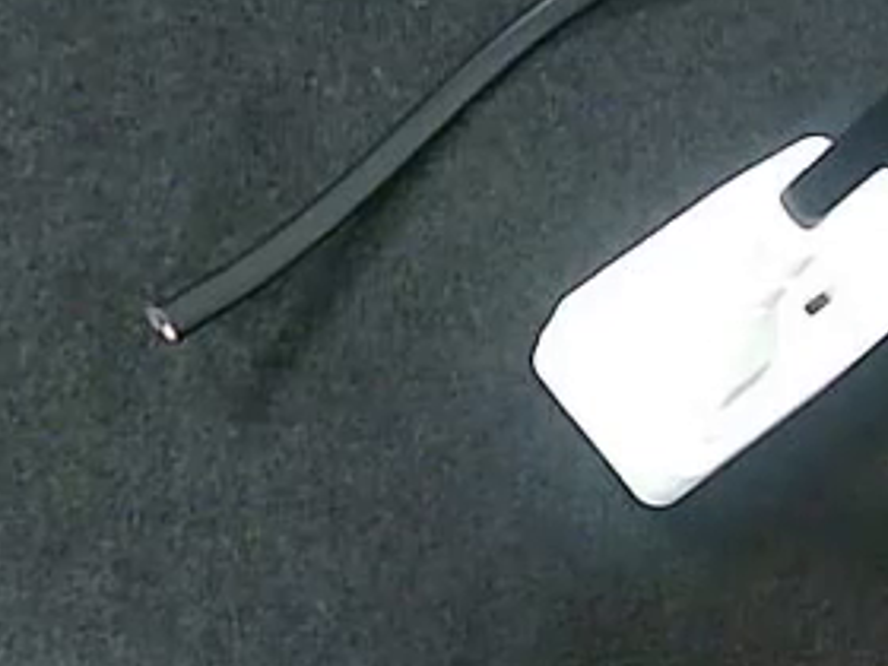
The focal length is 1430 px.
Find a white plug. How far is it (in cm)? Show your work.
Position in the image: (737, 309)
Endpoints: (677, 218), (812, 394)
Size in the image = √((812 - 677)² + (394 - 218)²) = 222 px
Actual size ≈ 2.8 cm
Distance from the camera = focal length · actual size / size in the image = 1430 · 2.8 / 222 = 18.0 cm
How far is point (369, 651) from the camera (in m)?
0.186
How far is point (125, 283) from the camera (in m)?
0.194
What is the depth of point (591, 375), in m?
0.177
